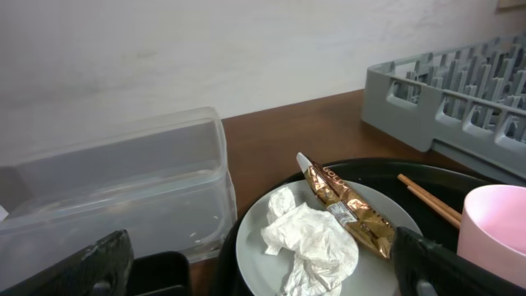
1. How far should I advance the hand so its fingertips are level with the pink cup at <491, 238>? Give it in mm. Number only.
61
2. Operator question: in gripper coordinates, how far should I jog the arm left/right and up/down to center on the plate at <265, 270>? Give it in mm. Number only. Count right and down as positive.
[3, 156]
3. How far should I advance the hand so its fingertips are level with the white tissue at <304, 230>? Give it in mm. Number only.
132
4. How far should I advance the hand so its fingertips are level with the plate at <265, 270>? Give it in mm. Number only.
117
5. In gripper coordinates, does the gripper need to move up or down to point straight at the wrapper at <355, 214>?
down
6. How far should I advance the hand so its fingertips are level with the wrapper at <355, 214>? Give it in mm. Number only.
162
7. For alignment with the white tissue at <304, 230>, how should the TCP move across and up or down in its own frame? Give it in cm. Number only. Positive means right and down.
[4.1, 11.8]
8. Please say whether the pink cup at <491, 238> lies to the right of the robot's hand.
yes
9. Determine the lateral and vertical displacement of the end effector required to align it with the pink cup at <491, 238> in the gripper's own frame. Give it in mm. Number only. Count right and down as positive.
[153, 59]
